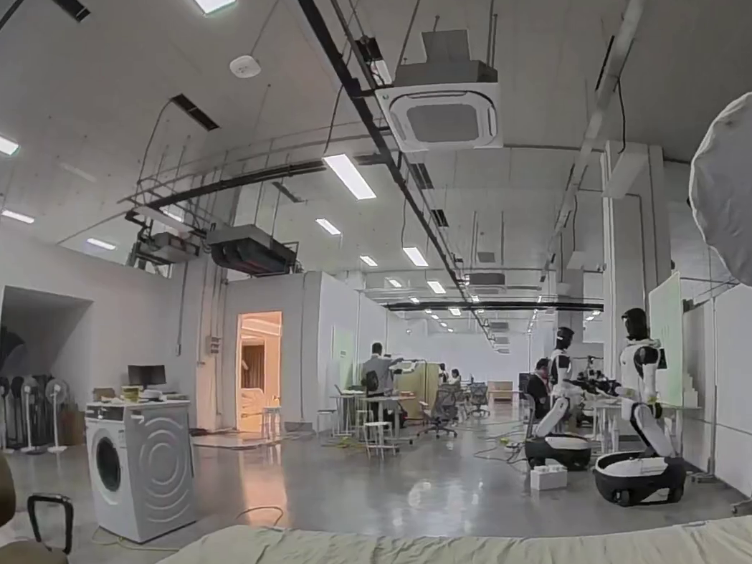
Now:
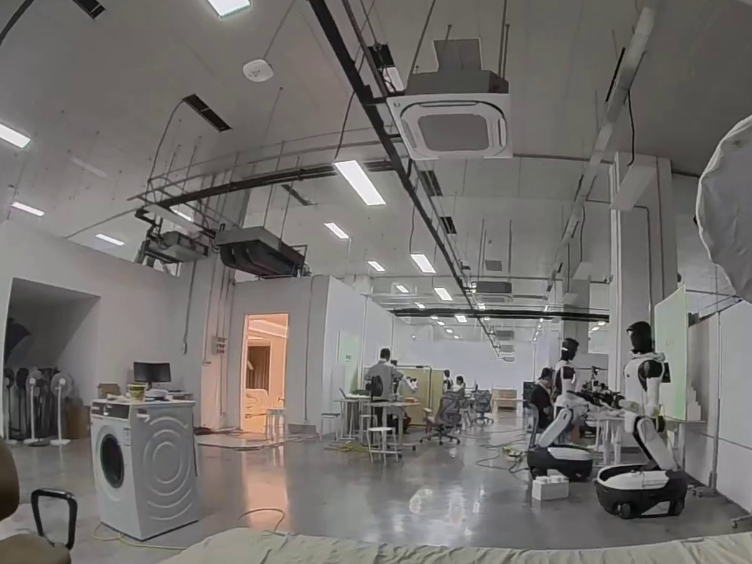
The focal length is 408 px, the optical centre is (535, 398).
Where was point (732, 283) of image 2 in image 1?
[726, 265]
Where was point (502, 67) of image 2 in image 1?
[490, 56]
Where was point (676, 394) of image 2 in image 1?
[672, 380]
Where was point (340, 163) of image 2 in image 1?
[329, 158]
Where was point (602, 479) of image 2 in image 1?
[600, 467]
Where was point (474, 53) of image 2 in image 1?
[462, 43]
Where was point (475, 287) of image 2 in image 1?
[468, 280]
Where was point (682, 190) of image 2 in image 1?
[674, 177]
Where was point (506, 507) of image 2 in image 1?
[505, 498]
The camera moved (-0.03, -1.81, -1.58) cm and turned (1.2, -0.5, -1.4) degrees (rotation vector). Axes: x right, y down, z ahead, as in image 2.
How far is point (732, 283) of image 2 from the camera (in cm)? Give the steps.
Same point in image 1: (726, 265)
Lens distortion: too large to triangulate
Estimated depth ≈ 140.3 cm
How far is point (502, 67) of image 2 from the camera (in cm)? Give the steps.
Same point in image 1: (490, 56)
Lens distortion: too large to triangulate
Estimated depth ≈ 409.3 cm
